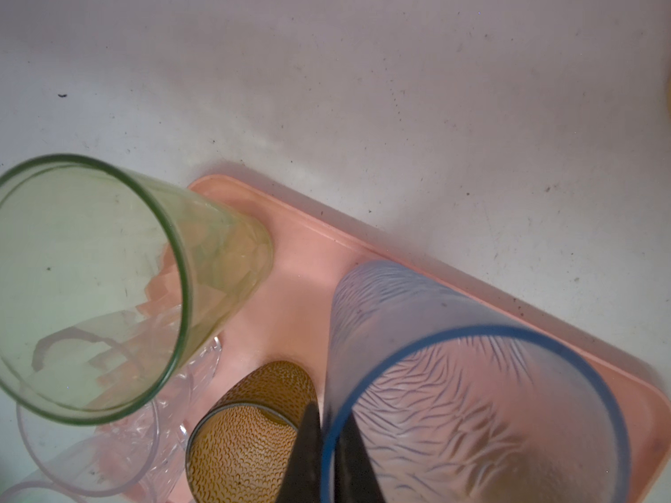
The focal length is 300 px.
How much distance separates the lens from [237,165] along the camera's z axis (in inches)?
8.91

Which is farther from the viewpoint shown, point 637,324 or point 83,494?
point 637,324

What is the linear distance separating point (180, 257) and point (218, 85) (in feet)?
0.603

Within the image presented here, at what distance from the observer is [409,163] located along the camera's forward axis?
0.713 ft

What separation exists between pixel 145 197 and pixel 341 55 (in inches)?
7.18

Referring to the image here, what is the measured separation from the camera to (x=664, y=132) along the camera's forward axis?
20.5 centimetres

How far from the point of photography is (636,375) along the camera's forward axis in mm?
220

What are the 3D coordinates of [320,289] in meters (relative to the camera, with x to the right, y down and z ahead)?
(-0.012, 0.027, 0.228)

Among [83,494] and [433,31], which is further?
[433,31]

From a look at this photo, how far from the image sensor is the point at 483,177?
0.215 meters

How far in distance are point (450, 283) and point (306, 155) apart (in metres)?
0.138

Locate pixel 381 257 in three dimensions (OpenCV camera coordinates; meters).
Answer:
(0.033, 0.004, 0.221)

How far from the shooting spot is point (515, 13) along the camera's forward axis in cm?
20.4

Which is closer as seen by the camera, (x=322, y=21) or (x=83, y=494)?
(x=83, y=494)

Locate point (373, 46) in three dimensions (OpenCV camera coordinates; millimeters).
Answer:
(27, -137, 212)

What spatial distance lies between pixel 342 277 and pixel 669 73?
0.247 m

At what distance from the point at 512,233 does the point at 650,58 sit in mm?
132

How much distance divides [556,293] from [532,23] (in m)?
0.173

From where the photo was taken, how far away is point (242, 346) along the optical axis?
0.778ft

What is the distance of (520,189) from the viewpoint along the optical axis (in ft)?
0.701

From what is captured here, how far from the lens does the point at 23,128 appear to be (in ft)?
0.776
